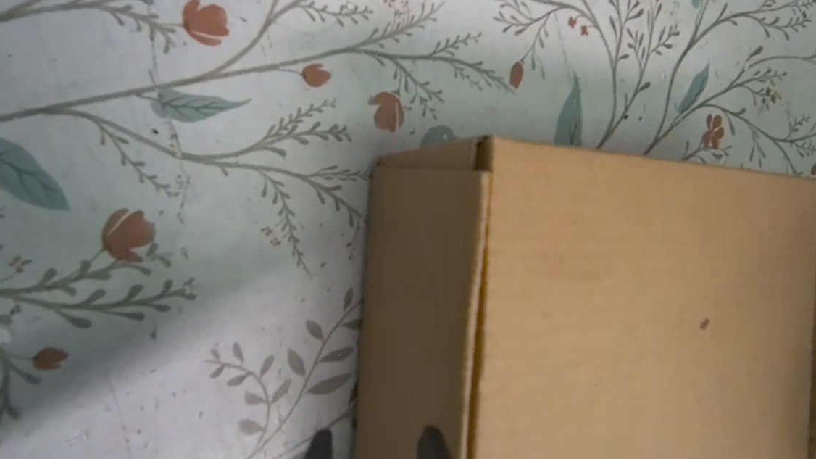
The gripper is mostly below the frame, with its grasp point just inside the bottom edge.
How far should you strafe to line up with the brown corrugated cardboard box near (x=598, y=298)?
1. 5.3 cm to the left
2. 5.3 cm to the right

2

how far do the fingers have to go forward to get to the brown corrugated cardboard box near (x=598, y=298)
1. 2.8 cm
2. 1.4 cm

1

